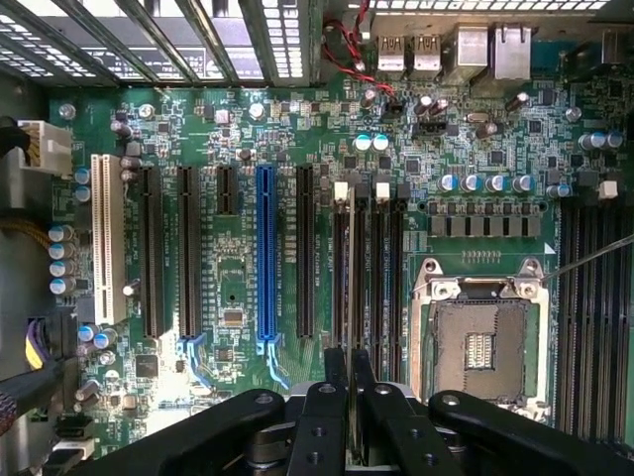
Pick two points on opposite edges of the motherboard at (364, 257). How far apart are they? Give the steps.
Real size ~ 26.8 cm
Edges: (57, 274), (560, 247)
Size in pixels = sqrt((560 - 57)**2 + (274 - 247)**2) = 504 px
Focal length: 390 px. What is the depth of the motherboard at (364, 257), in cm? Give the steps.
Distance = focal length * real size / size in pixels = 390 * 26.8 / 504 = 20.7 cm
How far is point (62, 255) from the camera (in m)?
0.20
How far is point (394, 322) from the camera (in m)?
0.21
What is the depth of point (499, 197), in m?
0.21
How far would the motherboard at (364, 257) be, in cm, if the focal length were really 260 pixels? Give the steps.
Distance = focal length * real size / size in pixels = 260 * 26.8 / 504 = 13.8 cm
